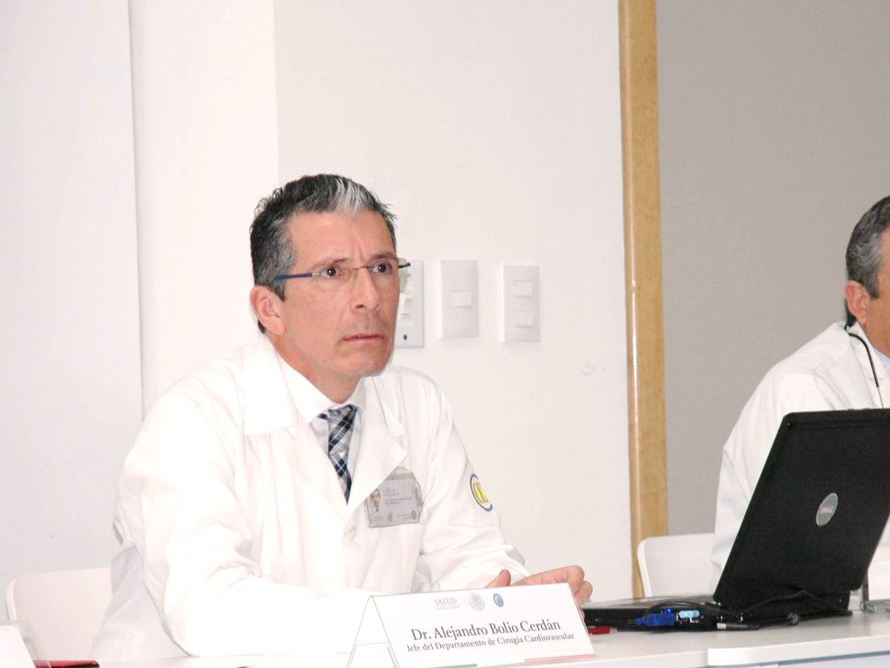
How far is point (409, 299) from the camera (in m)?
6.570
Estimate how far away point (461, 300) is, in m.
6.680
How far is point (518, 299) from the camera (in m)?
6.840
